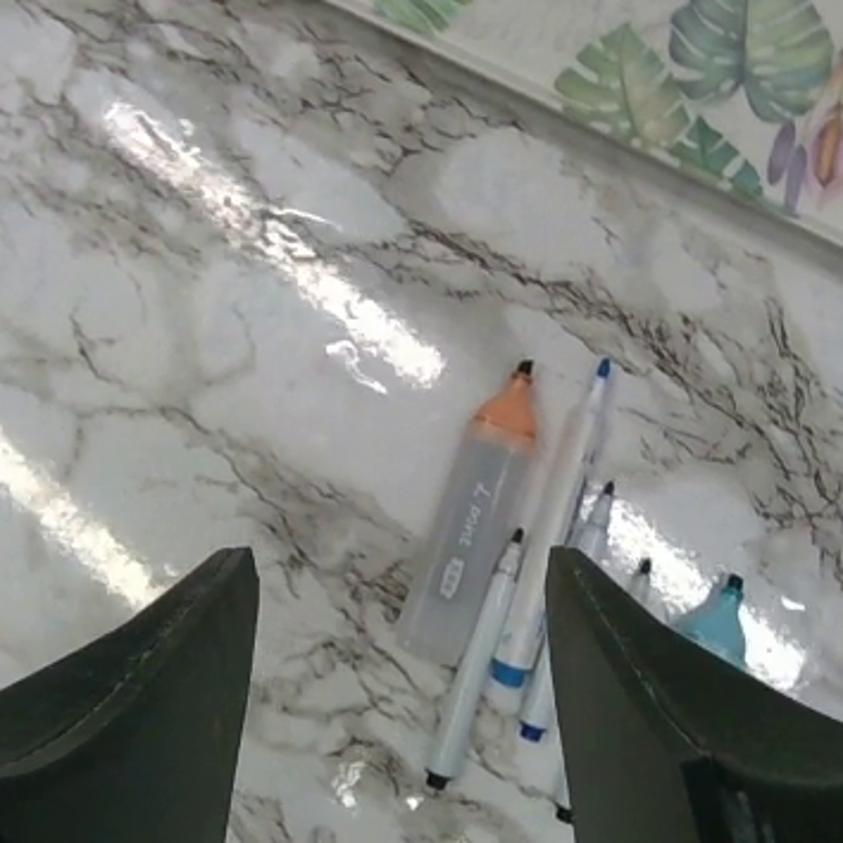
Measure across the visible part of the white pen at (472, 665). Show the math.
Actual size ≈ 8.4 cm
Endpoints: (437, 786), (512, 535)
Size in the image = √((512 − 437)² + (786 − 535)²) = 262 px
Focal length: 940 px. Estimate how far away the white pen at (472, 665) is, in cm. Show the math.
Distance from the camera = focal length × actual size ÷ size in the image = 940 × 8.4 ÷ 262 = 30.1 cm
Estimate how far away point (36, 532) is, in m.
0.326
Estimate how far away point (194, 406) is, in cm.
32.8
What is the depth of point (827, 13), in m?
0.320
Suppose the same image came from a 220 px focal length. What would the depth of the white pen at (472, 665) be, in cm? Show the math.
Distance from the camera = focal length × actual size ÷ size in the image = 220 × 8.4 ÷ 262 = 7.1 cm
